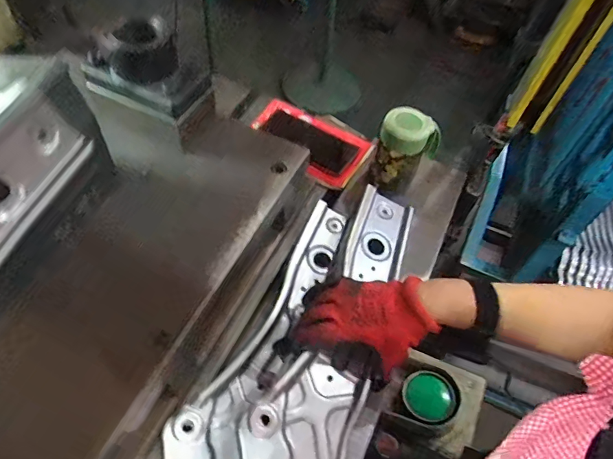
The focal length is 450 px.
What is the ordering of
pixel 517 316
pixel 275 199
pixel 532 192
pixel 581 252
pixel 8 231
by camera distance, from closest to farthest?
pixel 8 231, pixel 517 316, pixel 275 199, pixel 581 252, pixel 532 192

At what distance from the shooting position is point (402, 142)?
0.62m

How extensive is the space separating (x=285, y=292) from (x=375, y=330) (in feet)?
0.50

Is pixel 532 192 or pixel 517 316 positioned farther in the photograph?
pixel 532 192

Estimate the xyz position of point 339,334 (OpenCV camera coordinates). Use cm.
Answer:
(3.5, 10.9, 46.5)

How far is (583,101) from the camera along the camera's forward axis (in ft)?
3.29

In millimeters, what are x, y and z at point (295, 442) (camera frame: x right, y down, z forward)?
(-10, 204, 430)

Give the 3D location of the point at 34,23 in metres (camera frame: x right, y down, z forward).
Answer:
(-0.485, -0.368, 0.798)

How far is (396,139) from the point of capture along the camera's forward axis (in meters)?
0.62

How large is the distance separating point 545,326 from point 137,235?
0.43 metres

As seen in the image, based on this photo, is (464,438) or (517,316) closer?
(517,316)

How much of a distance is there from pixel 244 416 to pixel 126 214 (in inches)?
9.66

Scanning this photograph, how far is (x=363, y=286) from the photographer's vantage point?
0.49m

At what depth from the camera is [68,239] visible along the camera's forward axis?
45.5 centimetres

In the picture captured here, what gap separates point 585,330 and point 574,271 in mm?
488

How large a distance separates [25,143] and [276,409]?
32.6 cm

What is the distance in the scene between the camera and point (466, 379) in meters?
0.68

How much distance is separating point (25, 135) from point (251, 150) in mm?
253

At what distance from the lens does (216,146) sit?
54.5cm

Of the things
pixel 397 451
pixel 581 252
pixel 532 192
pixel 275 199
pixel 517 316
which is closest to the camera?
pixel 517 316

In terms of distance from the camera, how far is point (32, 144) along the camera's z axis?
1.204 ft

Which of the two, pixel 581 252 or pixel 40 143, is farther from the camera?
pixel 581 252

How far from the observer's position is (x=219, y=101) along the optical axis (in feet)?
2.81
